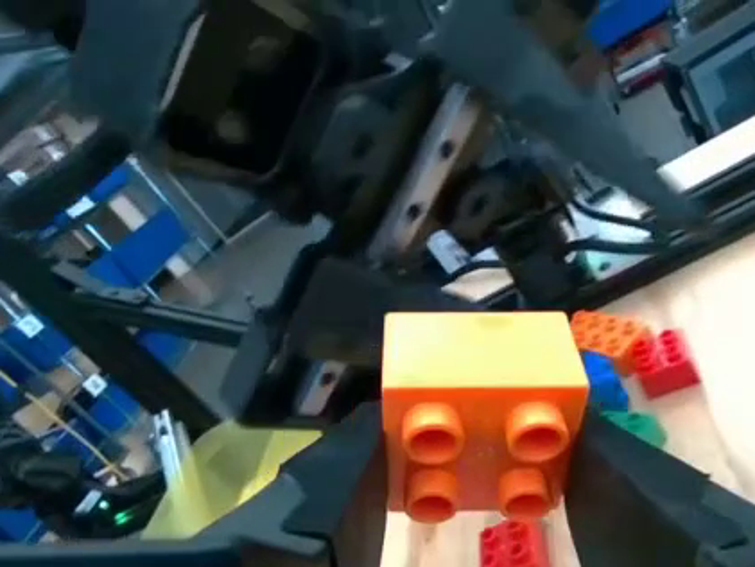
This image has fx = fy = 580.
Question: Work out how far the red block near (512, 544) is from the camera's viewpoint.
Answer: 29.9 centimetres

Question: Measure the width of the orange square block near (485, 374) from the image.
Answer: 3.1 centimetres

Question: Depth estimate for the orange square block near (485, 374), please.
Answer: 9.0 centimetres

